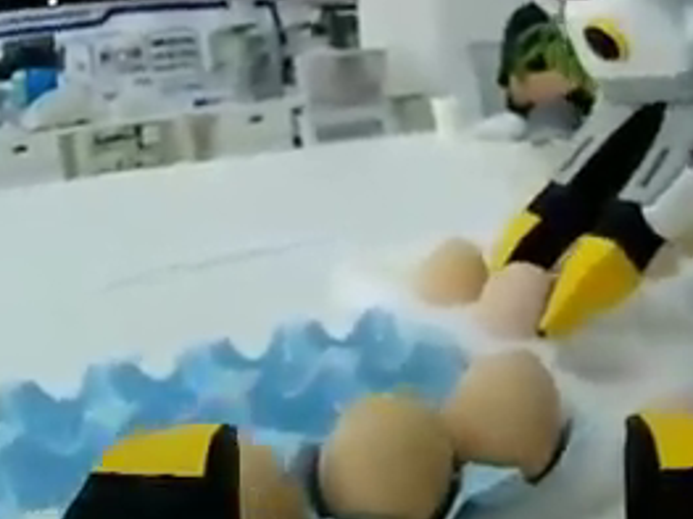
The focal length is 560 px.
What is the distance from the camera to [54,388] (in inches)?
11.09

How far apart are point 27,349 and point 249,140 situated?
2.592 meters

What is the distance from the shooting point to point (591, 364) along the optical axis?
8.57 inches

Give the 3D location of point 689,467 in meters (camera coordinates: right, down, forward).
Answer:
(0.059, 0.040, 0.082)

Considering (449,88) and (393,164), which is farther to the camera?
(449,88)

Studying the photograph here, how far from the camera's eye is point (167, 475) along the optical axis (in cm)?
9.5

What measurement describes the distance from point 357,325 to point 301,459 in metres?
0.128

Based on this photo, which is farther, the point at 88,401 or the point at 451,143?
the point at 451,143

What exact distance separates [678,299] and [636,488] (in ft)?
0.696

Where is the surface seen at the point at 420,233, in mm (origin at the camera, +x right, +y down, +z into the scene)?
(68, -24, 518)

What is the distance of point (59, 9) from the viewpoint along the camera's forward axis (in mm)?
4712

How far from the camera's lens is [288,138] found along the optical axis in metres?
2.894

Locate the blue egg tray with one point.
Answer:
(122,401)

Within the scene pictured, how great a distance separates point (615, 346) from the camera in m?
0.229

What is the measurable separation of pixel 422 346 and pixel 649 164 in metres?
0.134

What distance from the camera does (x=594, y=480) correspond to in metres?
0.176

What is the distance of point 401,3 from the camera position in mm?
3467

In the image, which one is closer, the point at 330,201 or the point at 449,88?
the point at 330,201
